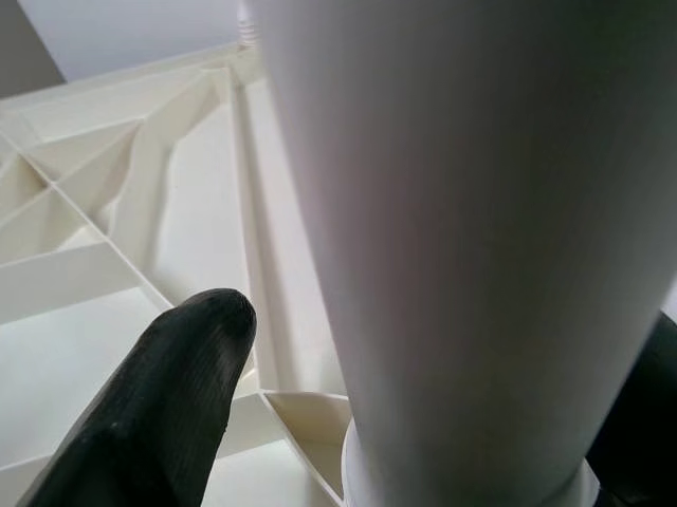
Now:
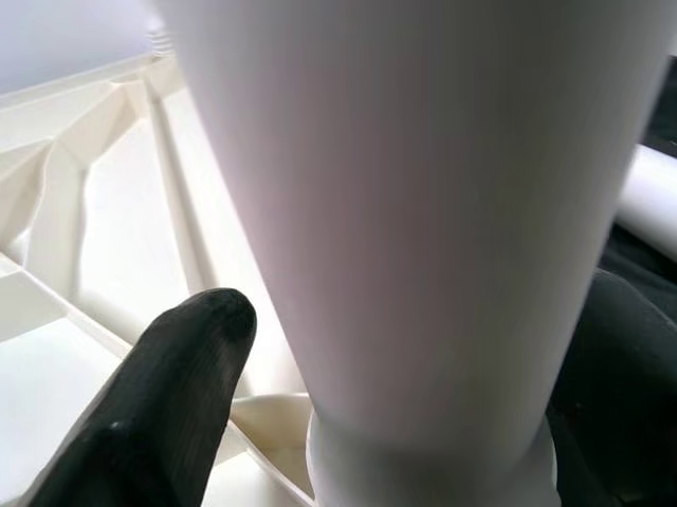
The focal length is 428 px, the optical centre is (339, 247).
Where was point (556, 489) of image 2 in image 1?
out of view
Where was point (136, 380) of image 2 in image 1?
on the gripper
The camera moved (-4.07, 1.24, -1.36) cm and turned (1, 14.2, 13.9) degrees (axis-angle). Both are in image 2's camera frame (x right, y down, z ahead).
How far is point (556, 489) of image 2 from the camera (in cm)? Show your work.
Match in image 1: out of view, so can't triangulate
Depth by eye ≈ 6.8 cm
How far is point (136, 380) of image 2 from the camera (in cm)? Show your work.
Match in image 1: it moves with the camera, so can't triangulate
Depth by eye ≈ 6.1 cm
